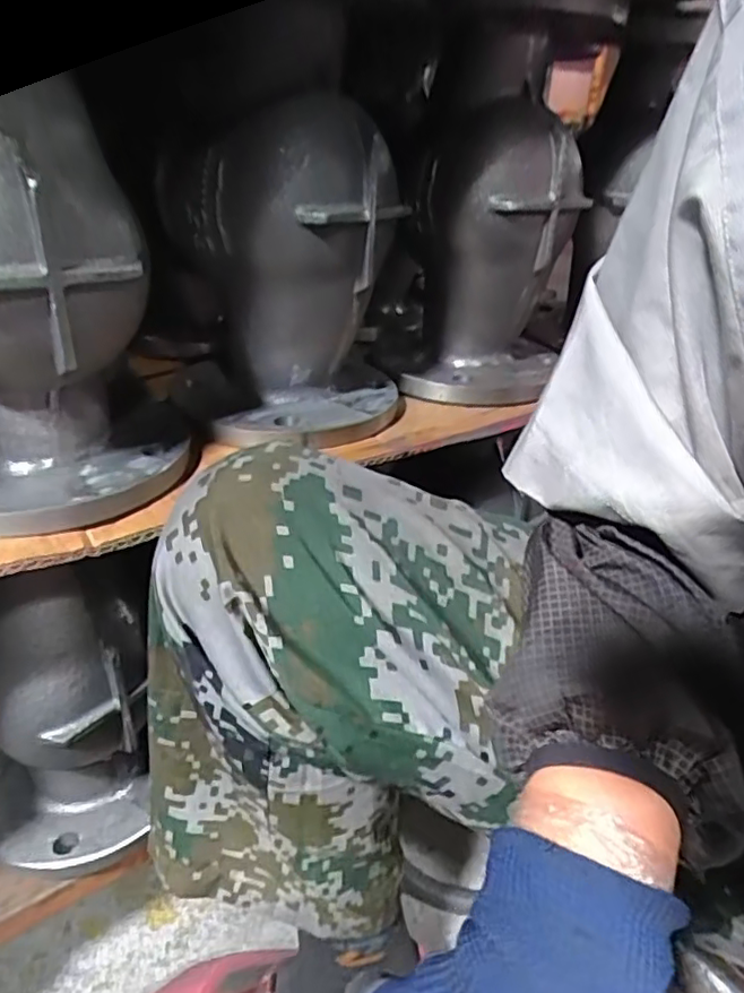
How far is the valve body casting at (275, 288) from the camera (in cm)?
44.4
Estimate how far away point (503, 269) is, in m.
0.468
